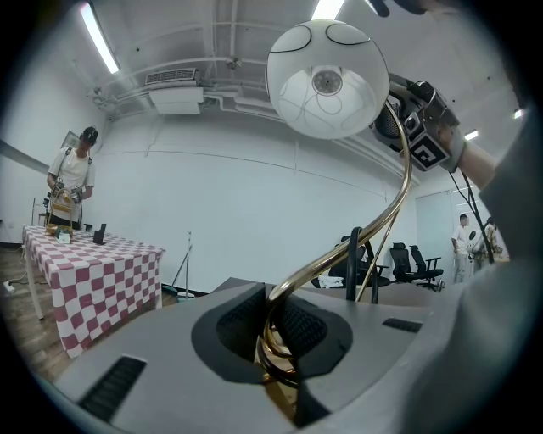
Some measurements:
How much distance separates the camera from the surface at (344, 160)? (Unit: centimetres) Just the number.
220
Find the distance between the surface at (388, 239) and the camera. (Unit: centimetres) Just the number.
222
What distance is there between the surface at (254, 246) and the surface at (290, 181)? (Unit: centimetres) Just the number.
110
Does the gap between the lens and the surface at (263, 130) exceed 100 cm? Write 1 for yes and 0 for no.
1
